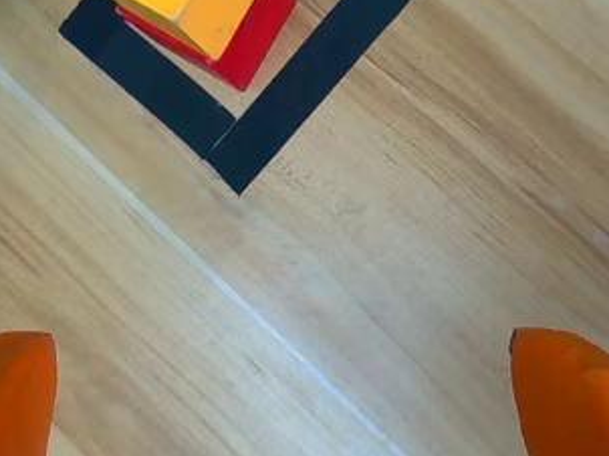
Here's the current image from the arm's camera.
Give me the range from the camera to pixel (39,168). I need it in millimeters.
317 millimeters
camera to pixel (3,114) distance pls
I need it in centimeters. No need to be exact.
32 centimeters
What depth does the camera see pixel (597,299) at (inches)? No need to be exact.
11 inches
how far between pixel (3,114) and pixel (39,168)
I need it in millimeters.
28 millimeters
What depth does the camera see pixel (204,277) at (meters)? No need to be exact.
0.30 meters
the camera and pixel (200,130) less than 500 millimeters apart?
yes
